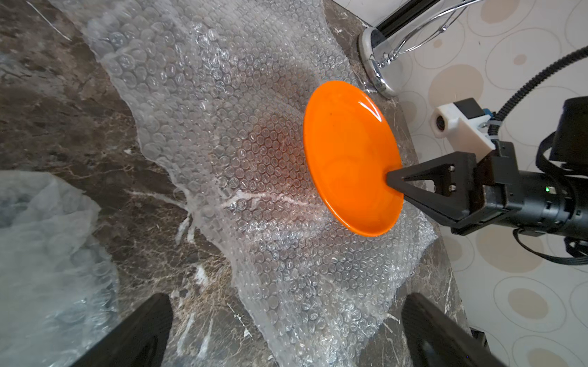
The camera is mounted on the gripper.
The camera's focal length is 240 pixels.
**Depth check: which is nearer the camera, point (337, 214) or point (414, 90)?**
Point (337, 214)

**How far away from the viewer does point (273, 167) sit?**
24.9 cm

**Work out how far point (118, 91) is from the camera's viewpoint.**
16.4 cm

